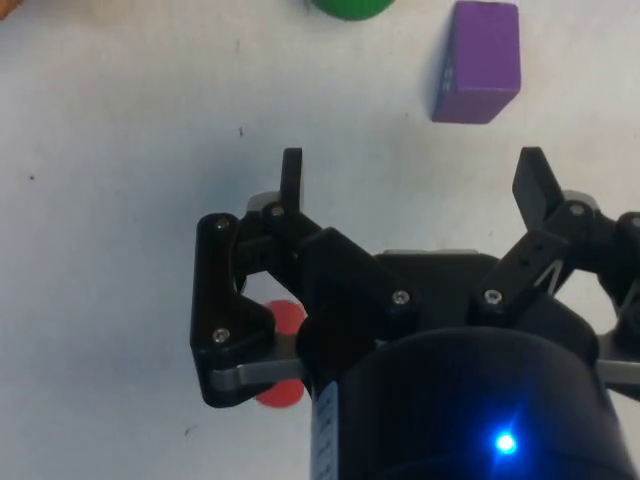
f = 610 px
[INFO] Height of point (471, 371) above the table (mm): 209
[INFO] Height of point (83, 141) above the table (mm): 0
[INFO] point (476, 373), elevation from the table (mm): 210
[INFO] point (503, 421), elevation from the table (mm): 220
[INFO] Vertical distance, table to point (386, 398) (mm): 211
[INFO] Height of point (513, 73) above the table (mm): 27
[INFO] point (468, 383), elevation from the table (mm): 212
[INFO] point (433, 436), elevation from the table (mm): 221
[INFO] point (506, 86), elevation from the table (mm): 31
